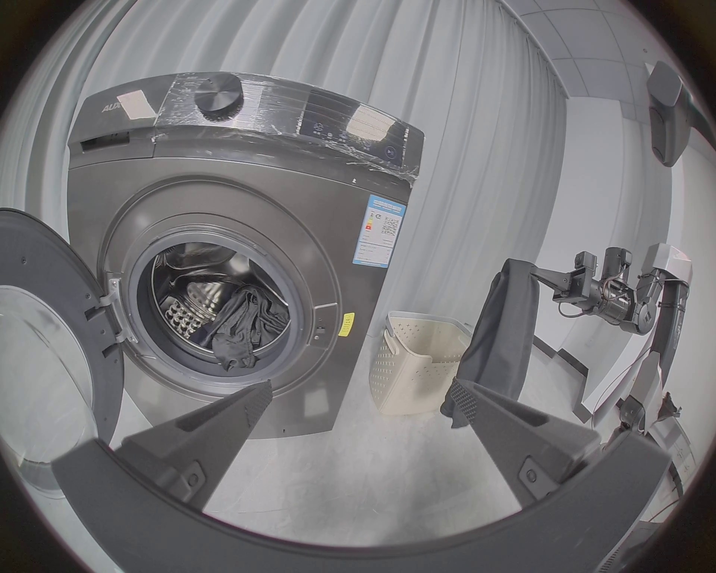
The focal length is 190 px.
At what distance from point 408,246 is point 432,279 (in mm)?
290

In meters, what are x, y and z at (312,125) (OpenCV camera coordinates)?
(-0.056, -0.201, 0.196)

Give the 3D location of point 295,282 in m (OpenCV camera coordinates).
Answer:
(-0.099, -0.005, 0.301)

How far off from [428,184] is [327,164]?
0.803 meters

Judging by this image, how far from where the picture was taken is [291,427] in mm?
475

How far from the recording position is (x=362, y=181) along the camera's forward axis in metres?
0.254

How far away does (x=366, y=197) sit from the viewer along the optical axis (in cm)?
26.8

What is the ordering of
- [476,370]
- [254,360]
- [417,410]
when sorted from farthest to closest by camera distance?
[417,410], [254,360], [476,370]

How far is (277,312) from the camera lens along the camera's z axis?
1.583 feet

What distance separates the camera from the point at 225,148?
17.5 cm

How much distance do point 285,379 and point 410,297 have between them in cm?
89.0

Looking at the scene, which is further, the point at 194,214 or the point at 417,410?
the point at 417,410

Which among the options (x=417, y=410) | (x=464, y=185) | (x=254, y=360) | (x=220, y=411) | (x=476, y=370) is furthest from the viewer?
(x=464, y=185)

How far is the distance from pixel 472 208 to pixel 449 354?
0.828 m

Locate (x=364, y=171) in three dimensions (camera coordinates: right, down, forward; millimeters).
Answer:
(11, -161, 247)

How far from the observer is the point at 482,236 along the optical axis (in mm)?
1098

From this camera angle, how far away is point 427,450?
55.6 cm

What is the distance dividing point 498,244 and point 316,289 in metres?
1.419

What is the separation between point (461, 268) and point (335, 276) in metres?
1.102

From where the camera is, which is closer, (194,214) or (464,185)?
(194,214)

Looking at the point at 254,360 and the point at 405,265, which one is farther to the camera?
the point at 405,265

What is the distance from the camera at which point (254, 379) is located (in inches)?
13.98

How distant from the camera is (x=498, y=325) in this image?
27.6 centimetres
